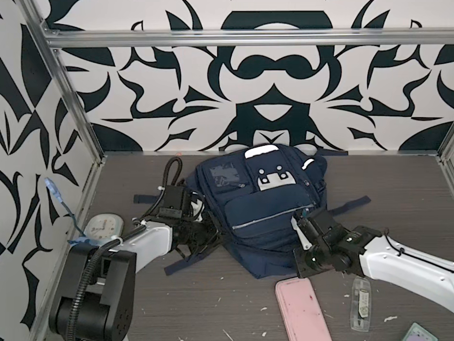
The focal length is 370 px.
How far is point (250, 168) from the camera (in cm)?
113.9
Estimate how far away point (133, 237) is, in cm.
60.1
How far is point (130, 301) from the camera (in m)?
0.531
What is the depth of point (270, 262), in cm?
91.4
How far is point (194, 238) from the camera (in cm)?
83.5
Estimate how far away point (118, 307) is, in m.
0.493
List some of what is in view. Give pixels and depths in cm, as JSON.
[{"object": "clear plastic pen box", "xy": [360, 287], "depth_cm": 92.8}]
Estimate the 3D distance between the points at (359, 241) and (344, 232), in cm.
6.8
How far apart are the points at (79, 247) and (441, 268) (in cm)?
51.5
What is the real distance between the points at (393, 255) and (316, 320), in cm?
35.4
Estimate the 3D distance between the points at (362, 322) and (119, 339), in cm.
58.3
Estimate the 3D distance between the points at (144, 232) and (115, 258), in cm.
12.8
